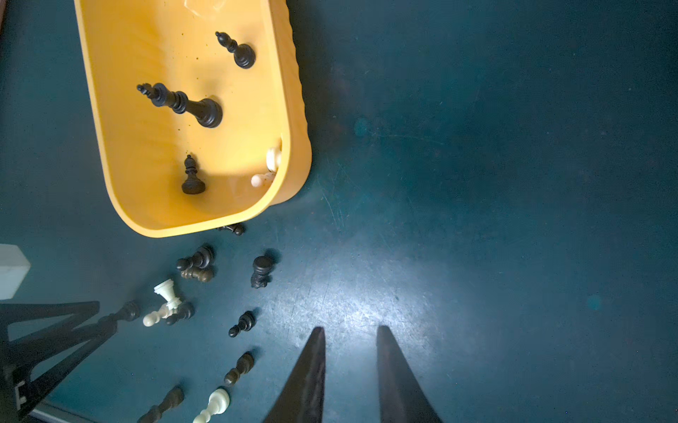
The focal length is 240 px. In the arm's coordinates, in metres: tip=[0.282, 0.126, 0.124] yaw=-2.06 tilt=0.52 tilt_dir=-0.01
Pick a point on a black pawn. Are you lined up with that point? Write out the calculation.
Black pawn: pixel (243, 53)
Where the gripper would land: (378, 269)
Gap right in the image ≈ -0.121 m
Gap up in the image ≈ 0.181 m
Image right, in the arm's axes = (cos(yaw), sin(yaw)) = (cos(-2.06), sin(-2.06)) = (-0.470, -0.883)
Image up, in the arm's axes = (-sin(yaw), cos(yaw)) = (0.883, -0.470)
Move = gap right × image right + gap up × image up = -0.121 × (-0.470, -0.883) + 0.181 × (0.883, -0.470) = (0.217, 0.022) m
Goal = tip + move = (0.282, 0.126) + (0.217, 0.022) = (0.499, 0.148) m
Distance to move = √(0.217² + 0.022²) = 0.218 m
Lined up (within 0.02 m)? 0.218 ≥ 0.02, so no
